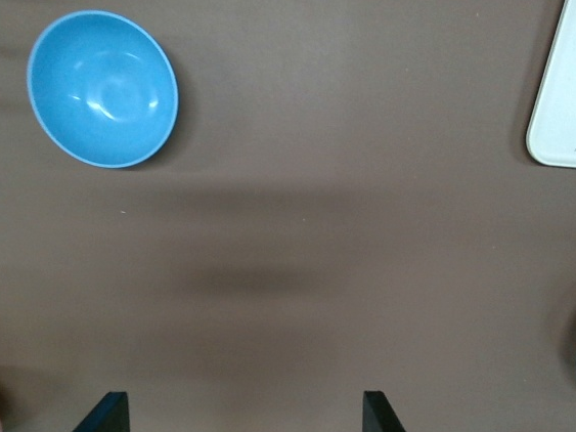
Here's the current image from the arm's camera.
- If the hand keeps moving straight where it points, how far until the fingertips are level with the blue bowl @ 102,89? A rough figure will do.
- About 25 cm.
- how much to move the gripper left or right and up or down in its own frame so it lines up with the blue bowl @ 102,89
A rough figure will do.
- Shift 16 cm left and 20 cm up.
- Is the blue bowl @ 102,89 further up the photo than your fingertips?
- Yes.
